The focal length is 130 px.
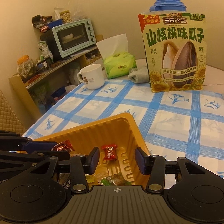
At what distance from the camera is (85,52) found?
1029 millimetres

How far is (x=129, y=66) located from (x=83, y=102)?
0.242m

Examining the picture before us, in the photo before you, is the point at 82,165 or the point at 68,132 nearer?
the point at 82,165

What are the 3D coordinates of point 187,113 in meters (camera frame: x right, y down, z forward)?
(0.193, 0.001, 0.292)

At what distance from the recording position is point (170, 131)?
0.858 ft

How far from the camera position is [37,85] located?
1.084m

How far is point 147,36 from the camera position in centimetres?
28.2

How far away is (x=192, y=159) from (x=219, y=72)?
49.4 centimetres

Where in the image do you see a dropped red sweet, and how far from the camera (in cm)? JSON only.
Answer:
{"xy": [109, 151], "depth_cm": 23.8}

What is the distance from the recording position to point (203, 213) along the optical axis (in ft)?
0.095

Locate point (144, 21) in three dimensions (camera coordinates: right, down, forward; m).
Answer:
(0.077, -0.227, 0.257)

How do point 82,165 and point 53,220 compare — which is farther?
point 82,165

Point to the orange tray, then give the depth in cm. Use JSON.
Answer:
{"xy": [117, 123], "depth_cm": 24.1}

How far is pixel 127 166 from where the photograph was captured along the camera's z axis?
22.2 cm

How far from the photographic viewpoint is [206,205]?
0.032 m

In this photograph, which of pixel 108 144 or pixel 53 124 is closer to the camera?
pixel 108 144

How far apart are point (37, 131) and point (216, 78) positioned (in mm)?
713

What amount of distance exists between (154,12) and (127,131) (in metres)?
0.293

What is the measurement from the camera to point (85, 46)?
3.641 ft
